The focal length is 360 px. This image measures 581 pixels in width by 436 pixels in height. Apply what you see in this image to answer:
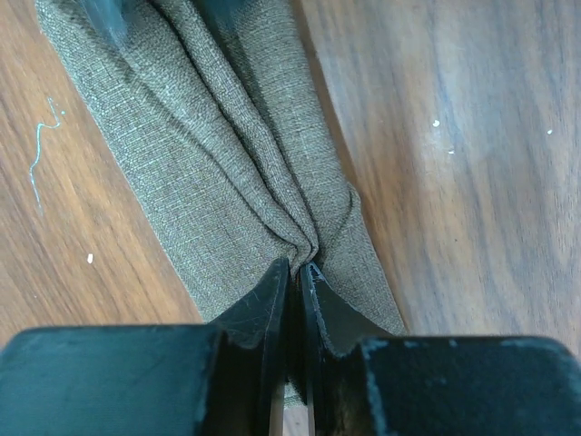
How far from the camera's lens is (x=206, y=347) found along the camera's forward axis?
1.56 inches

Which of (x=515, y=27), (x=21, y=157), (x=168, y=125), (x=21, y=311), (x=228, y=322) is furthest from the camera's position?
(x=21, y=311)

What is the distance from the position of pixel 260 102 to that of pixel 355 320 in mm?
86

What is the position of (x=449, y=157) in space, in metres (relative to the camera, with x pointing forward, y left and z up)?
(0.132, -0.056, 0.024)

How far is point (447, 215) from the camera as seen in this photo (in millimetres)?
139

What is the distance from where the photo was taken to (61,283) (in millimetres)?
194

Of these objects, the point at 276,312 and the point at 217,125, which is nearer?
the point at 276,312

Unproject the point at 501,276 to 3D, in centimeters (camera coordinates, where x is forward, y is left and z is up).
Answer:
(14.2, -8.2, -2.1)

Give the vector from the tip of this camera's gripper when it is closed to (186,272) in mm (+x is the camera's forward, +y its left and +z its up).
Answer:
(7, 47, -3)

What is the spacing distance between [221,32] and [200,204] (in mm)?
65

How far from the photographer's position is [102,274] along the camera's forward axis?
186 millimetres

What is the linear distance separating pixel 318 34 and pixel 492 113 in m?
0.07

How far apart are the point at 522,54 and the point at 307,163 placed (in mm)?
80

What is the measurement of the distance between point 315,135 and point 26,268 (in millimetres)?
179

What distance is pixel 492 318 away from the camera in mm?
149

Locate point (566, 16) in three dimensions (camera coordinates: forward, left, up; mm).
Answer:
(111, -84, 65)

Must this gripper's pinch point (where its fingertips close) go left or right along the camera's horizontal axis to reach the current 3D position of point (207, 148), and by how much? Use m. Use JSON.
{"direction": "left", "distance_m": 0.034}

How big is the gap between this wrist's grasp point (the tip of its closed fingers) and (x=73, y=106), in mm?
121

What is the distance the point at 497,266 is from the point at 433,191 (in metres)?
0.04

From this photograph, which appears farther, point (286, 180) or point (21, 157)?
point (21, 157)

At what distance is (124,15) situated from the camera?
12.6cm

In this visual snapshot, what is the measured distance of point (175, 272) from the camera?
175 millimetres

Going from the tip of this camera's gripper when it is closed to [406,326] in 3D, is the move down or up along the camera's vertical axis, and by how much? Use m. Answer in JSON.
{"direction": "down", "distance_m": 0.028}

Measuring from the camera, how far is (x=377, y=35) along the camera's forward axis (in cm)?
12.4

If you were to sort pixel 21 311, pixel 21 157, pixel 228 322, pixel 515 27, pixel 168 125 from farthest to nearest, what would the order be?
1. pixel 21 311
2. pixel 21 157
3. pixel 168 125
4. pixel 515 27
5. pixel 228 322

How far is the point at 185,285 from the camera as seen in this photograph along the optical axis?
0.16 m
